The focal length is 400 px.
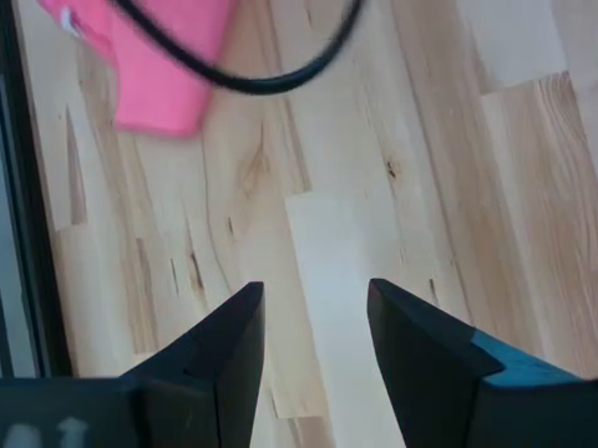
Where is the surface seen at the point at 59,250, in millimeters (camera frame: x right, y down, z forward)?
(-214, 24, 346)

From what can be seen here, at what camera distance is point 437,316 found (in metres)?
0.083

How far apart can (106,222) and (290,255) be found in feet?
0.542

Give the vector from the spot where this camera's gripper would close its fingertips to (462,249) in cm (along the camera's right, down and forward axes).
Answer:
(9.2, -0.5, 13.3)

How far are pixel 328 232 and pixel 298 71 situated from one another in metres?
0.111

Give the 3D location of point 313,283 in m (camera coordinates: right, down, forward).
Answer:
(0.009, 0.040, 0.271)

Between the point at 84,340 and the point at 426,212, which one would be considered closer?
the point at 426,212

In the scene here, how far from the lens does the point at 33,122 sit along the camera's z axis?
35.7 centimetres

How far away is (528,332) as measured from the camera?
231 millimetres

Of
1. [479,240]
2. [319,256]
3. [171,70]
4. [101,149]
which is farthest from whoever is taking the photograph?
[101,149]

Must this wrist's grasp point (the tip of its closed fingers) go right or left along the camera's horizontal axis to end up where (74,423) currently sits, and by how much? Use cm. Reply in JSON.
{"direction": "left", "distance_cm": 2.4}

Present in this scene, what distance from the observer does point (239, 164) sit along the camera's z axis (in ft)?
0.949

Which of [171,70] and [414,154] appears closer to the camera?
[414,154]

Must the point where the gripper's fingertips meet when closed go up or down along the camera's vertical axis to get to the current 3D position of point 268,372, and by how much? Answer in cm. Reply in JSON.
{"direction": "down", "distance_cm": 8.5}

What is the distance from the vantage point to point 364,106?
26.1 centimetres

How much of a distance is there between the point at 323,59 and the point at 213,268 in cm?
16.5

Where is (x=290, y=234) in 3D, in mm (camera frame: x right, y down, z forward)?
(-6, 7, 277)

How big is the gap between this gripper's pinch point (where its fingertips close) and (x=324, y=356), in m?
0.173

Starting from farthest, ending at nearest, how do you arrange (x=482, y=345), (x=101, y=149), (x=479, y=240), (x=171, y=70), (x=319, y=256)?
1. (x=101, y=149)
2. (x=171, y=70)
3. (x=319, y=256)
4. (x=479, y=240)
5. (x=482, y=345)

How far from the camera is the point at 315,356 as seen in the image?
271 millimetres

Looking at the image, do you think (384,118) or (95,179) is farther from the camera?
(95,179)

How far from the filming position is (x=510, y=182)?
23.5cm

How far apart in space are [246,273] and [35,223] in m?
0.207

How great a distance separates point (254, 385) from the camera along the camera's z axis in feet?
0.283

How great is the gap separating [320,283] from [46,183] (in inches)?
10.49

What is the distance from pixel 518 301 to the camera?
233mm
